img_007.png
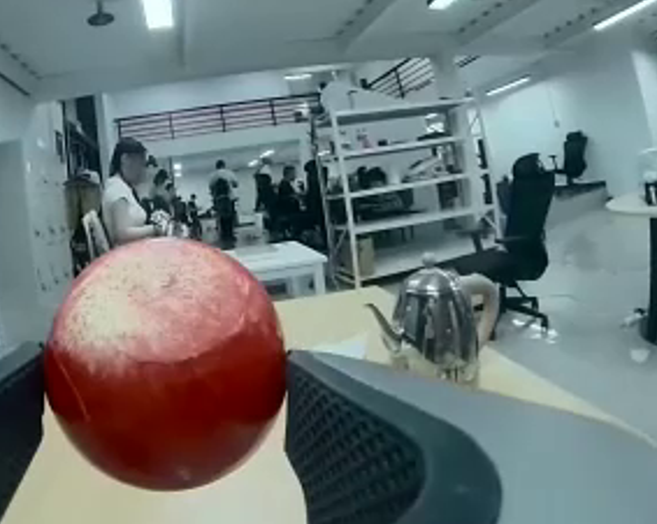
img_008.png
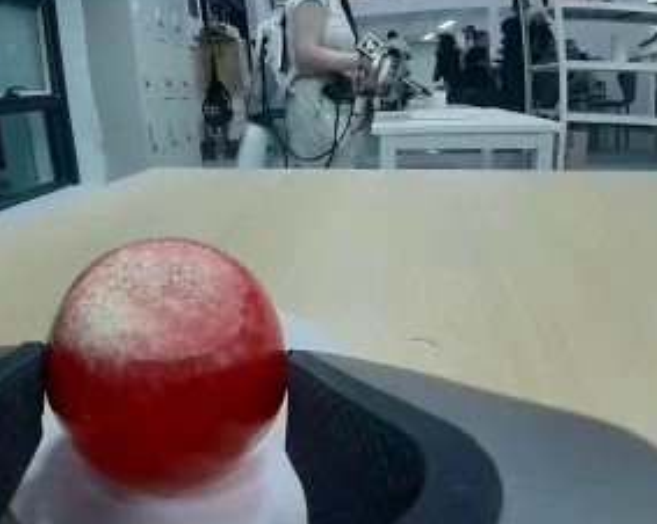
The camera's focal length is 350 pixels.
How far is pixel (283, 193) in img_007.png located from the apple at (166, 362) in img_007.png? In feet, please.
Roughly 15 feet
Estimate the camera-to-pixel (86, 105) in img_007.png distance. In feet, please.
Roughly 13 feet
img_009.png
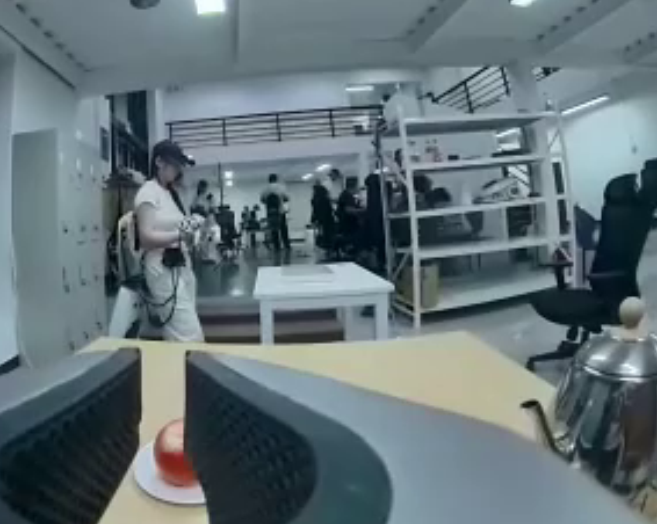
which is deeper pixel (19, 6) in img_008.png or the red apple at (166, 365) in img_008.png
Pixel (19, 6) in img_008.png
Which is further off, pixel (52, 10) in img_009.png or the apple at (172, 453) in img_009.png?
Pixel (52, 10) in img_009.png
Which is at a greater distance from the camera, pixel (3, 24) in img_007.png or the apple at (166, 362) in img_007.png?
Pixel (3, 24) in img_007.png
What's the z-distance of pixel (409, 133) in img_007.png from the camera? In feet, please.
Roughly 15 feet
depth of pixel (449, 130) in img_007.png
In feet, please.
Roughly 15 feet
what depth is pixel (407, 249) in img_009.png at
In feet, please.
Roughly 11 feet
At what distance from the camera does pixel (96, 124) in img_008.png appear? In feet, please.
Roughly 6 feet
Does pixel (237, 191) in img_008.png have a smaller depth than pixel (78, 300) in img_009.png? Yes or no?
Yes
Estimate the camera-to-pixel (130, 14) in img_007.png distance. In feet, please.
Roughly 7 feet
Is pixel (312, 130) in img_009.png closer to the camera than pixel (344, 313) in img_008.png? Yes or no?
No
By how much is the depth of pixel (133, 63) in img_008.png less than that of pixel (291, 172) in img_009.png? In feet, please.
11 feet
